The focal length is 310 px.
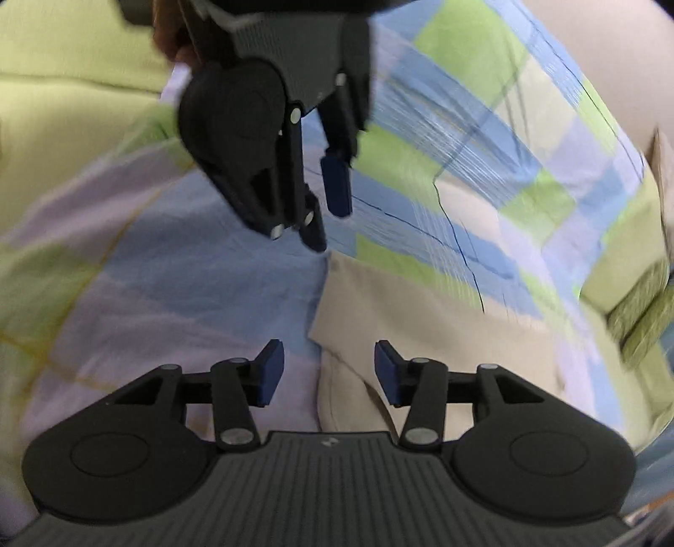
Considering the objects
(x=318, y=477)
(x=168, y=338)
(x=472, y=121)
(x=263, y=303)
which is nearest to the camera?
(x=318, y=477)

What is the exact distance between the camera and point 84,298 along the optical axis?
0.135 metres

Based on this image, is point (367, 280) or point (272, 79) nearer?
point (272, 79)

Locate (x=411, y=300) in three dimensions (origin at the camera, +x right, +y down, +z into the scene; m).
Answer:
(0.067, 0.022, 0.271)

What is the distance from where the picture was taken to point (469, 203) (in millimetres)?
496

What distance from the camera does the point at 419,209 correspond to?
15.90 inches

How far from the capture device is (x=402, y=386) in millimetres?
91

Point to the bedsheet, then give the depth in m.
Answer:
(190,295), 0.176 m

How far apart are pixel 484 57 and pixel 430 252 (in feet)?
1.012

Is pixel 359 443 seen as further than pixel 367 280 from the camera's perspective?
No

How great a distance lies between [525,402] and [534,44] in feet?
1.680

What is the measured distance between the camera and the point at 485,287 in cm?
36.4

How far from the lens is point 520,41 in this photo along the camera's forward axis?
0.304 meters

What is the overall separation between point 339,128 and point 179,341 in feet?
0.440

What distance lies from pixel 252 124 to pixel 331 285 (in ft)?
0.548

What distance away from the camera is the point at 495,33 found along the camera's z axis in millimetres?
303

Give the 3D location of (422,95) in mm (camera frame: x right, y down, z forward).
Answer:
(125, -257, 385)

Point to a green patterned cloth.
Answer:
(637, 312)

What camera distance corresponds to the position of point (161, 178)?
223 millimetres
